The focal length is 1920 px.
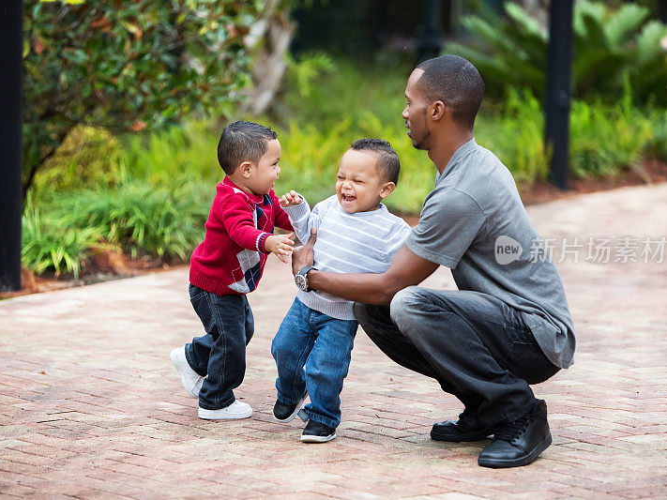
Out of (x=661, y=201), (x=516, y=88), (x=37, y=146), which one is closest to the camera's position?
(x=37, y=146)

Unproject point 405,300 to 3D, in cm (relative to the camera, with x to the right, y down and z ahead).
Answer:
(27, 19, 709)

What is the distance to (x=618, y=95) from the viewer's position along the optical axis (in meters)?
25.7

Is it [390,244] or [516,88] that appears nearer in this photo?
[390,244]

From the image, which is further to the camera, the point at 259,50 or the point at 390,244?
the point at 259,50

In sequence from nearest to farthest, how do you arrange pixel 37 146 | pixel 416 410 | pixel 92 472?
pixel 92 472 < pixel 416 410 < pixel 37 146

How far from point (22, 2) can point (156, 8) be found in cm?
315

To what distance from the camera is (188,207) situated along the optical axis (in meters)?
15.6

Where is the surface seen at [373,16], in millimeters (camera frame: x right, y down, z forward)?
(709, -4103, 33773)

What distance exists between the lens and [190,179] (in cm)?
1654

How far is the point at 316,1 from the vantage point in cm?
3053

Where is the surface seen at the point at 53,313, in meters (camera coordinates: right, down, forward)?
(-1.71, 0.39, 11.70)

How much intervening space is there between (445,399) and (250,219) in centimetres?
172

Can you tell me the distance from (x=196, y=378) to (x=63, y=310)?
12.0 ft

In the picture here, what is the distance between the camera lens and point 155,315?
11853 mm

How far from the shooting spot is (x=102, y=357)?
997 centimetres

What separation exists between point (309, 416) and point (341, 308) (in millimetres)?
451

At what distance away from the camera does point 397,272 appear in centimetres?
727

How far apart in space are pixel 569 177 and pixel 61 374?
12.6 m

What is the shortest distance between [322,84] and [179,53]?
278 inches

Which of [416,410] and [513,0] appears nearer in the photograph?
[416,410]

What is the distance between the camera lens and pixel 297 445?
7.56 m

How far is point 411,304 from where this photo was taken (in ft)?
23.2
